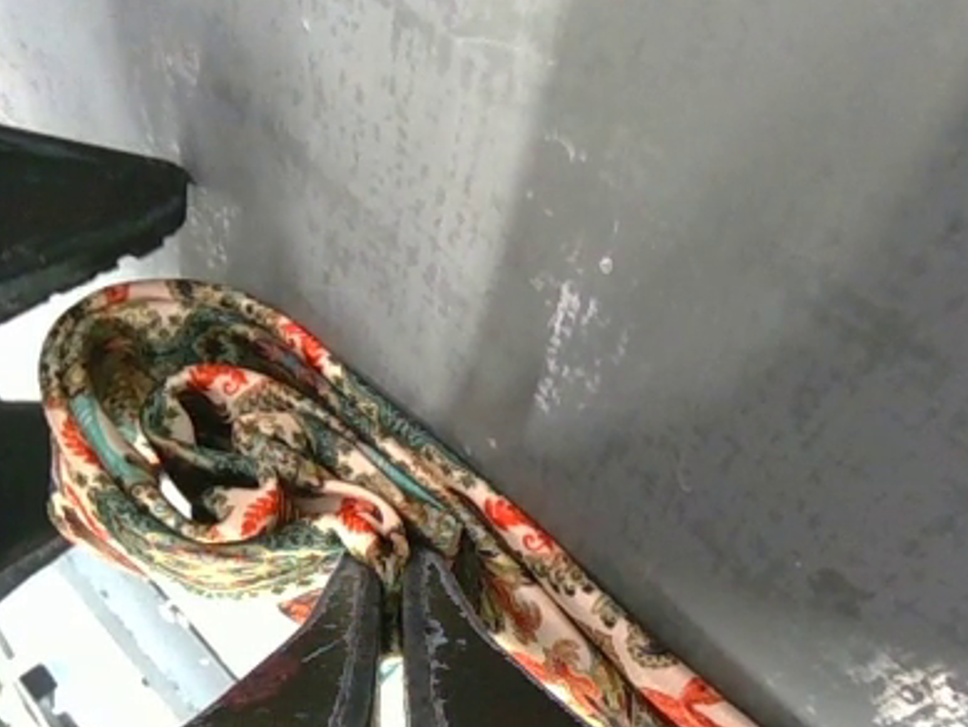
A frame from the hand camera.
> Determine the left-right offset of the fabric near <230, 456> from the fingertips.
Left: 25 mm
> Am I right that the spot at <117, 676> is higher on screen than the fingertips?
No
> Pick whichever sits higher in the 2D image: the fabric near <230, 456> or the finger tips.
The fabric near <230, 456>
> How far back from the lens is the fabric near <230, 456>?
Approximately 144 mm
